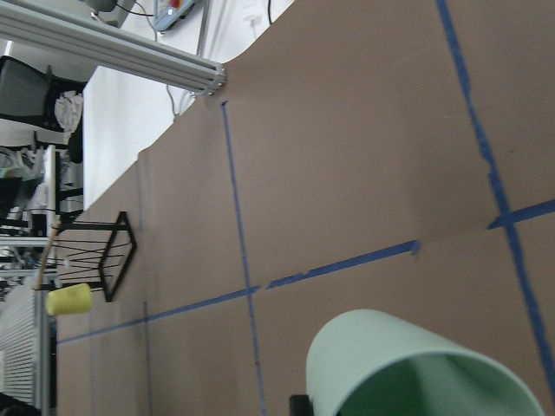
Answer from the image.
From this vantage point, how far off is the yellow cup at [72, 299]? about 0.975 m
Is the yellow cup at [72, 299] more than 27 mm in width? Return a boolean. true
